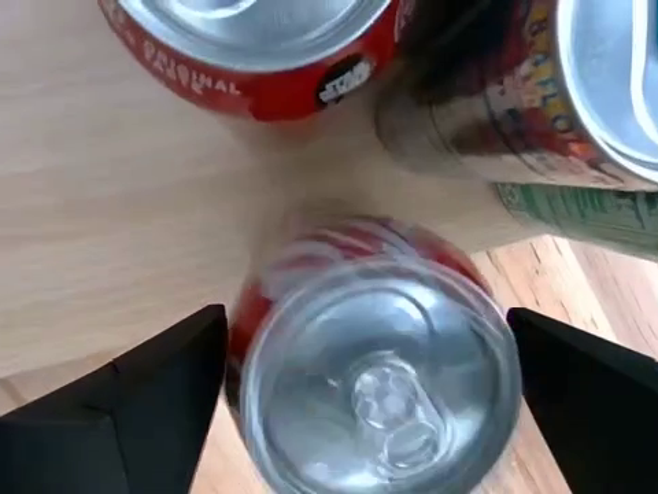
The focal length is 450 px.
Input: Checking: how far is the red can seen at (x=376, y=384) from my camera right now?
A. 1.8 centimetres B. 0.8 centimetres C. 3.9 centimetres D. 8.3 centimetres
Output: D. 8.3 centimetres
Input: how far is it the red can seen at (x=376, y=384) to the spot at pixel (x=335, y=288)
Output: 2.0 centimetres
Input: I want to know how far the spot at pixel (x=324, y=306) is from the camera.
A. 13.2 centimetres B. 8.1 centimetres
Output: B. 8.1 centimetres
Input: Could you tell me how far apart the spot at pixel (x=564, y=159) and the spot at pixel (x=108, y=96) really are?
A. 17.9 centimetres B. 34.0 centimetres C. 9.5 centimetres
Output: A. 17.9 centimetres
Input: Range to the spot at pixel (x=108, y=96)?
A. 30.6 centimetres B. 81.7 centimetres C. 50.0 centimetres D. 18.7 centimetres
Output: D. 18.7 centimetres
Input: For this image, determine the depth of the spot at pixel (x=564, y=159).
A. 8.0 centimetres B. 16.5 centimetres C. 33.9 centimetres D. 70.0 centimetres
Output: A. 8.0 centimetres
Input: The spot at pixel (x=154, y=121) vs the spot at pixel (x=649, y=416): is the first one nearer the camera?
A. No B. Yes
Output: A. No
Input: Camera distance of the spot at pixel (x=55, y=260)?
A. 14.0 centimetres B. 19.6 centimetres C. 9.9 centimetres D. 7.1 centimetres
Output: B. 19.6 centimetres
